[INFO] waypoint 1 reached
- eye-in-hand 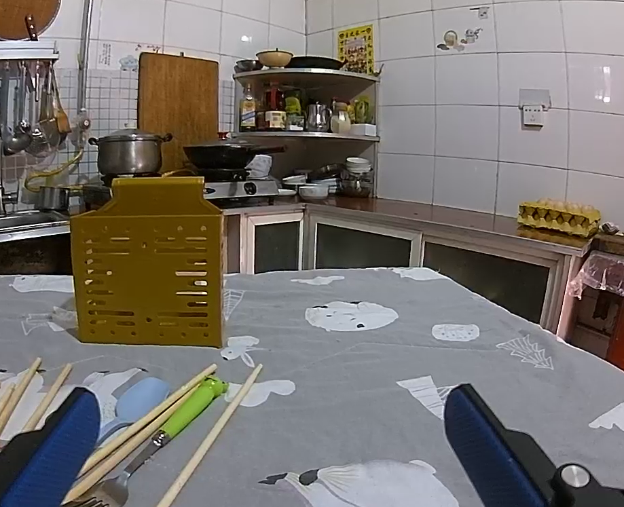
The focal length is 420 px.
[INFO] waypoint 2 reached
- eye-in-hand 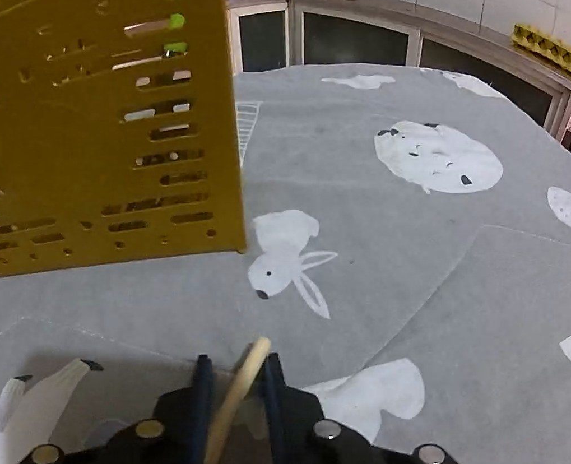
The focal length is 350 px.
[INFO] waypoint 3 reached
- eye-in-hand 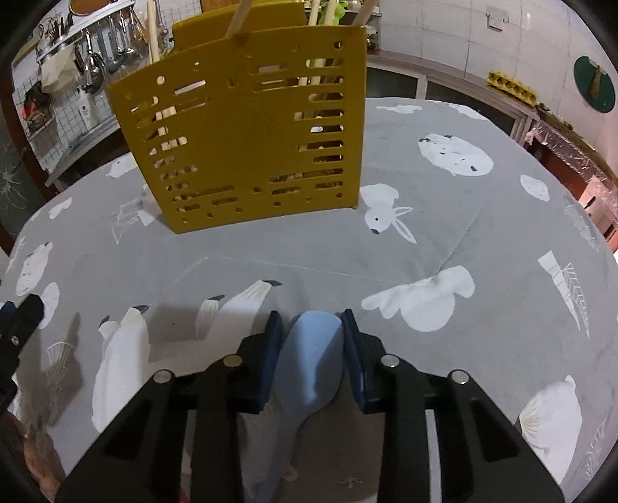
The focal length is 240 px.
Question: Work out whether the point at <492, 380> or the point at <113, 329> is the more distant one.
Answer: the point at <113, 329>

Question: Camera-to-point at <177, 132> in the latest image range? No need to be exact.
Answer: 0.1 metres

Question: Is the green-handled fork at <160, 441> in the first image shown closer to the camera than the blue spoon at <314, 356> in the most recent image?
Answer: no

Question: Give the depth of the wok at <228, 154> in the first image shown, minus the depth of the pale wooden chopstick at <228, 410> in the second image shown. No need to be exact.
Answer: 1.5 metres

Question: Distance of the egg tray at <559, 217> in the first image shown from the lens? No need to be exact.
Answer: 1.3 metres

